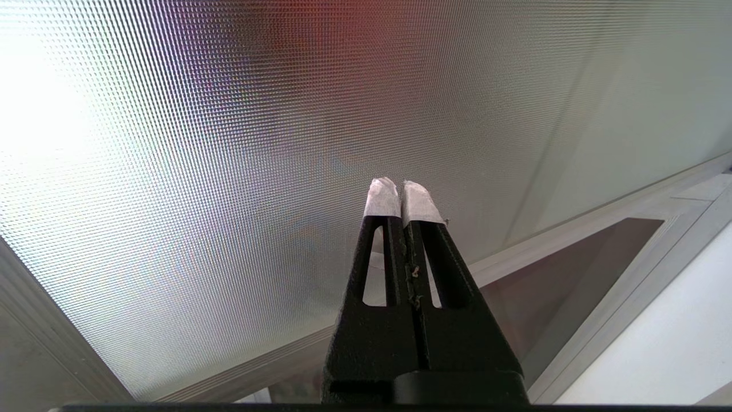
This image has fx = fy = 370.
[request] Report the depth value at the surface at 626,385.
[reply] approximately 22.6in
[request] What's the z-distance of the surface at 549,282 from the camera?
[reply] approximately 20.2in
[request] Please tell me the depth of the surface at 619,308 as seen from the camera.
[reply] approximately 21.1in
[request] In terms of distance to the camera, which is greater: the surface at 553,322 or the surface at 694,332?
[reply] the surface at 553,322
